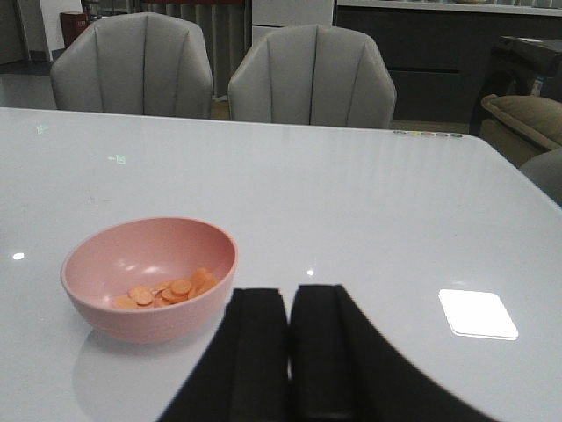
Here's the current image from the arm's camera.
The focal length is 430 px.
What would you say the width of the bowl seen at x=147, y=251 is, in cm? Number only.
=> 13
